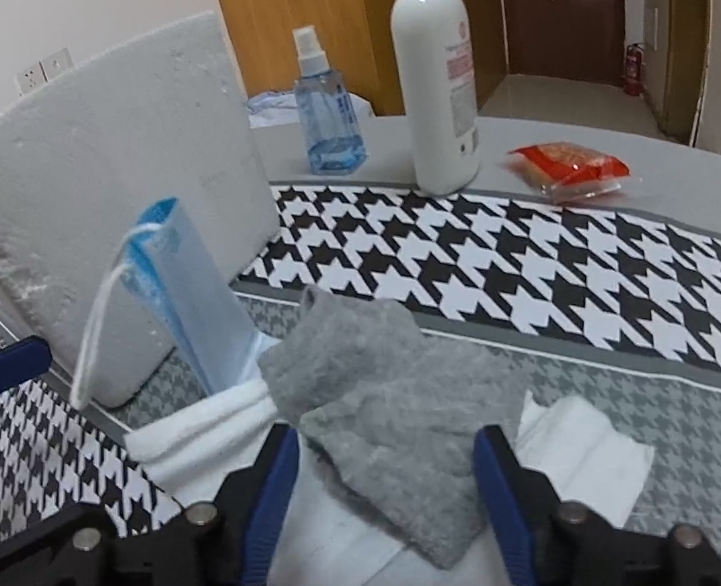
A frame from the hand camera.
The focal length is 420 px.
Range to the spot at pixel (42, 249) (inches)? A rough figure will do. About 5 in
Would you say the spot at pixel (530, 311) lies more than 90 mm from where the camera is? Yep
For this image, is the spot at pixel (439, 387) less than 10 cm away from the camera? Nope
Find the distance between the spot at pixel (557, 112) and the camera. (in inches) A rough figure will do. About 90 in
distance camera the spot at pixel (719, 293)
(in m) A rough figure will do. About 0.16 m
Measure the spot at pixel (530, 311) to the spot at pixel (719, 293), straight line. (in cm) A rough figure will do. About 12 cm
